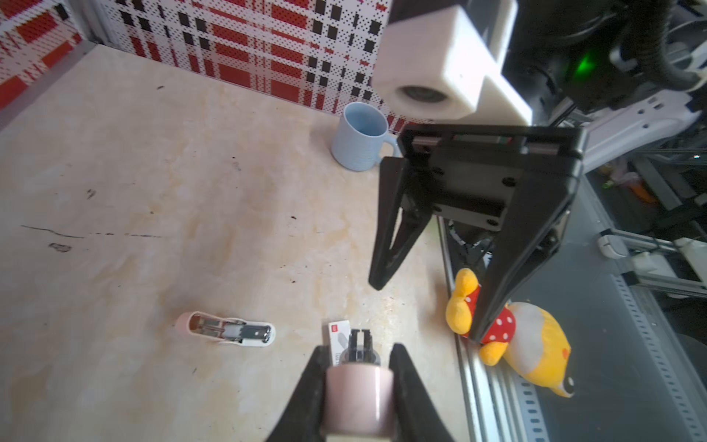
> Work out how far point [368, 304] is from the camera's viewpoint. Measure in mm.
393 millimeters
> Work out how far point [393, 162] is from the camera's viewpoint. Measure in mm.
163 millimeters
> Work out how far point [552, 351] is from the camera's viewpoint. Measure in mm.
353 millimeters
> Work out how far point [612, 121] is from the camera's viewpoint. Measure in mm.
331 millimeters
> Work out how far point [71, 400] is from the camera's viewpoint. Measure in mm.
252 millimeters
> Work out how far point [457, 343] is from the camera's viewpoint. Measure in mm.
412 millimeters
> how far away is point [117, 319] from the camera in this shot
Measure in mm.
292 millimeters
